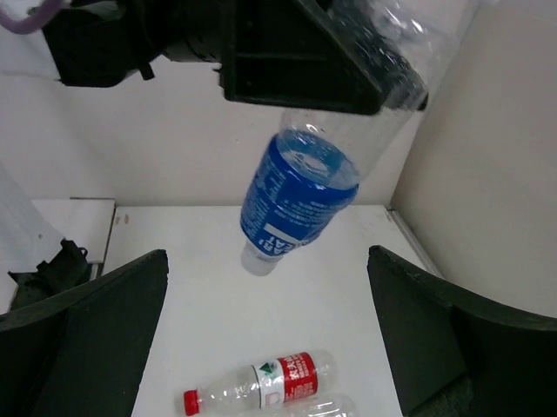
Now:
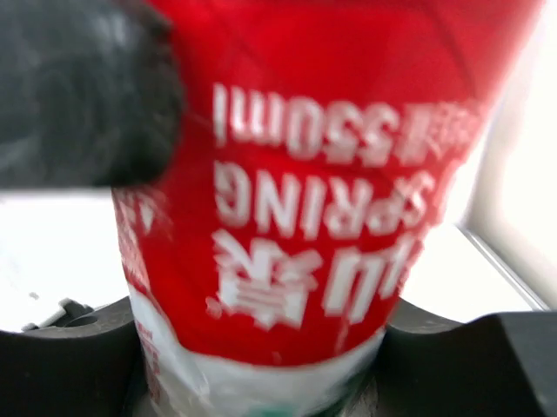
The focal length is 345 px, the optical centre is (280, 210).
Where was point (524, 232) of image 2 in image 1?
[433, 217]
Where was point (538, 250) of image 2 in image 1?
[440, 232]
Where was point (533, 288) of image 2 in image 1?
[431, 260]
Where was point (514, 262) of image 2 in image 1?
[422, 239]
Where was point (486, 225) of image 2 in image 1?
[406, 208]
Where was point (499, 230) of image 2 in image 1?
[415, 213]
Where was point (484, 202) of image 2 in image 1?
[407, 189]
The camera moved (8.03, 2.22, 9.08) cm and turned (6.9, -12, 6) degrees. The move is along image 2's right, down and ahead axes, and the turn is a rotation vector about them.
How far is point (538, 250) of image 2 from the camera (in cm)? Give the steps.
Same point in image 1: (440, 232)
Lens distortion: small
Corrected for the turn = (440, 232) rotated by (-6.9, 12, -6) degrees = (546, 257)
Shift in x = 546 − 538 = 8 px, too small to triangulate
Depth by eye ≈ 63.8 cm
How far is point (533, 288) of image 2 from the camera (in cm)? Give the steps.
Same point in image 1: (431, 260)
Lens distortion: small
Corrected for the turn = (431, 260) rotated by (-6.9, 12, -6) degrees = (540, 290)
Shift in x = 540 − 533 = 7 px, too small to triangulate
Depth by eye ≈ 64.6 cm
